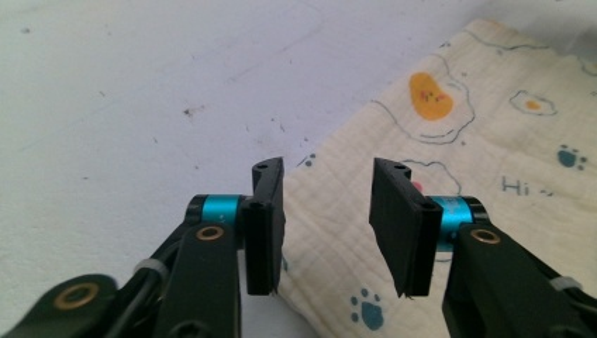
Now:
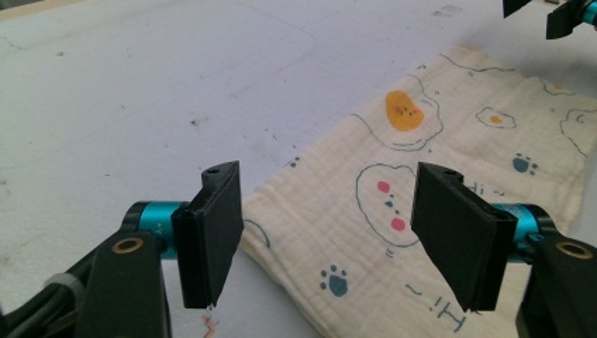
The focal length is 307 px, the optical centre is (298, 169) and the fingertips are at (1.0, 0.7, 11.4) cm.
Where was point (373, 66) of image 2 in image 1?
[390, 45]
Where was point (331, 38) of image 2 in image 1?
[340, 12]
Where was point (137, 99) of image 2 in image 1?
[119, 84]
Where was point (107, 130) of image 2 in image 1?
[84, 122]
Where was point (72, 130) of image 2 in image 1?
[42, 123]
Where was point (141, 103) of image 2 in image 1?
[124, 89]
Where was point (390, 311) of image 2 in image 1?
out of view
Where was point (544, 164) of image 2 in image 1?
[593, 157]
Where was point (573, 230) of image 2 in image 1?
out of view
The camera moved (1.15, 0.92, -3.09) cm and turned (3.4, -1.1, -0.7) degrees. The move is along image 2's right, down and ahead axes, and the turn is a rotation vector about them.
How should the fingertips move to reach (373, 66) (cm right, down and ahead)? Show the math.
In image 1: (390, 45)
Lens distortion: small
Corrected for the turn = (390, 45) rotated by (-3.4, 1.1, 0.7) degrees = (396, 66)
Disparity in x = 396 - 373 = 23 px
Pixels from centre = 396 - 298 = 98 px
Depth = (focal length * move right - pixels from centre * move ahead) / disparity = (307 * 1.15 - 98 * (-3.09)) / 23 = (353.05 - (-302.82)) / 23 = 655.87 / 23 = 28.5 cm
Right of the camera = (x - centre x) * depth / focal length = (373 - 298) * 28.5 / 307 = 7.0 cm
Down from the camera = (y - centre y) * depth / focal length = (66 - 169) * 28.5 / 307 = -9.6 cm
Offset = (right, down, depth) - fingertips = (7.0, -9.6, 28.5) - (1.0, 0.7, 11.4) = (6.0, -10.3, 17.1) cm
Between the fingers? no
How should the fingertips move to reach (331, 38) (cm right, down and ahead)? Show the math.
In image 1: (340, 12)
Lens distortion: small
Corrected for the turn = (340, 12) rotated by (-3.4, 1.1, 0.7) degrees = (347, 34)
Disparity in x = 347 - 331 = 16 px
Pixels from centre = 347 - 298 = 49 px
Depth = (focal length * move right - pixels from centre * move ahead) / disparity = (307 * 1.15 - 49 * (-3.09)) / 16 = (353.05 - (-151.41)) / 16 = 504.46 / 16 = 31.5 cm
Right of the camera = (x - centre x) * depth / focal length = (331 - 298) * 31.5 / 307 = 3.4 cm
Down from the camera = (y - centre y) * depth / focal length = (38 - 169) * 31.5 / 307 = -13.4 cm
Offset = (right, down, depth) - fingertips = (3.4, -13.4, 31.5) - (1.0, 0.7, 11.4) = (2.4, -14.1, 20.1) cm
Between the fingers? no
